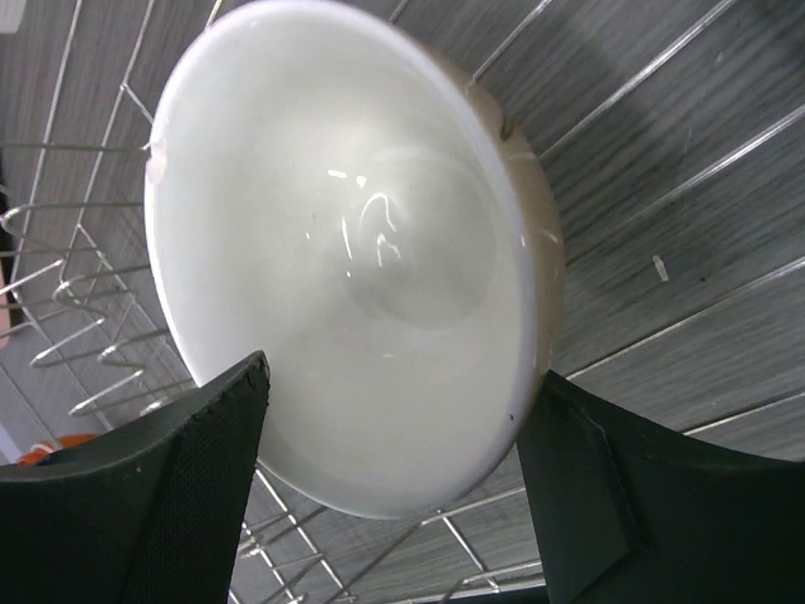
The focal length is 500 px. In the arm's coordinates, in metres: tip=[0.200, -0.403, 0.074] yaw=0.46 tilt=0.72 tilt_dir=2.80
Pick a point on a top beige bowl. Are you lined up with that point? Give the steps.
Top beige bowl: pixel (350, 213)
Spot straight below the gripper: (427, 337)
Gap right in the image ~ -0.032 m
Gap up in the image ~ 0.038 m
Image right, in the arm's axes = (cos(yaw), sin(yaw)) = (cos(0.46), sin(0.46)) = (0.896, 0.444)
Image up, in the arm's axes = (-sin(yaw), cos(yaw)) = (-0.444, 0.896)
Move = gap right * image right + gap up * image up = -0.032 * (0.896, 0.444) + 0.038 * (-0.444, 0.896) = (-0.046, 0.020) m
Goal = tip + move = (0.200, -0.403) + (-0.046, 0.020) = (0.154, -0.383) m
Distance to move = sqrt((-0.046)**2 + 0.020**2) = 0.050 m
Lined up (within 0.02 m)? 0.050 >= 0.02, so no
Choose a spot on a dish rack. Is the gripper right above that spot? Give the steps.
Dish rack: pixel (79, 301)
Spot straight below the gripper: (427, 337)
Gap right in the image ~ -0.329 m
Gap up in the image ~ -0.070 m (measured in the arm's xy plane; from this camera angle, the point appears above the landing spot)
Image right, in the arm's axes = (cos(yaw), sin(yaw)) = (cos(0.46), sin(0.46)) = (0.896, 0.444)
Image up, in the arm's axes = (-sin(yaw), cos(yaw)) = (-0.444, 0.896)
Move = gap right * image right + gap up * image up = -0.329 * (0.896, 0.444) + (-0.070) * (-0.444, 0.896) = (-0.264, -0.209) m
Goal = tip + move = (0.200, -0.403) + (-0.264, -0.209) = (-0.064, -0.612) m
Distance to move = sqrt((-0.264)**2 + (-0.209)**2) = 0.337 m
Lined up (within 0.02 m)? 0.337 >= 0.02, so no
